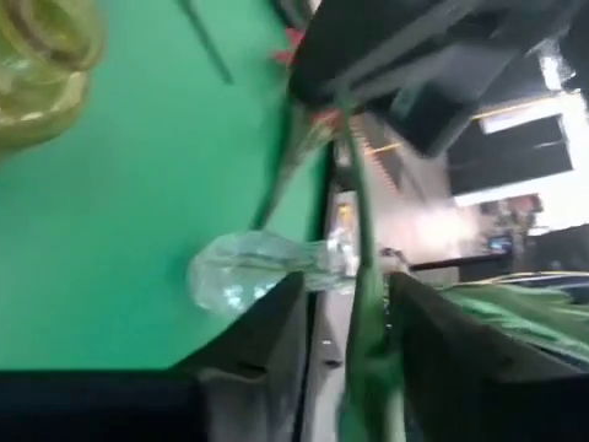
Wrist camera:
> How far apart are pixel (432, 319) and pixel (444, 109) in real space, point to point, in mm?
105 millimeters
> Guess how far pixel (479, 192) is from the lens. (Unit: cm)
479.9 centimeters
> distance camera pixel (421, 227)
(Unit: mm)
4123 millimeters
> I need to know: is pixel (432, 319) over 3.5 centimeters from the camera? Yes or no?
Yes
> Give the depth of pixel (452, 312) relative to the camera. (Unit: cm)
8.0 centimeters
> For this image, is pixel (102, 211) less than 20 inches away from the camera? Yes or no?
Yes
